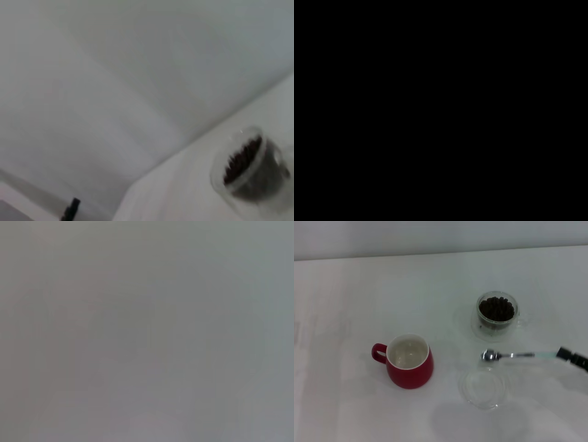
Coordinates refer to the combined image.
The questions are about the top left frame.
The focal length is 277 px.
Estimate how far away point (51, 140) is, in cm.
105.9
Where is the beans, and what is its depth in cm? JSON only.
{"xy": [240, 158], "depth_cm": 32.5}
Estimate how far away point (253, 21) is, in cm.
47.5
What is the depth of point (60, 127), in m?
0.966
